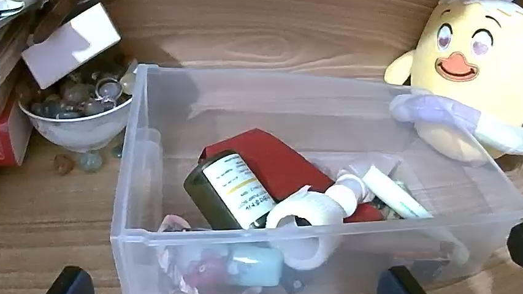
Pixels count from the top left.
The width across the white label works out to 0.024 m.
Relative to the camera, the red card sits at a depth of 0.269 m.
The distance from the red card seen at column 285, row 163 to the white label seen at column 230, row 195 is 0.069 m.
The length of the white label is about 0.041 m.
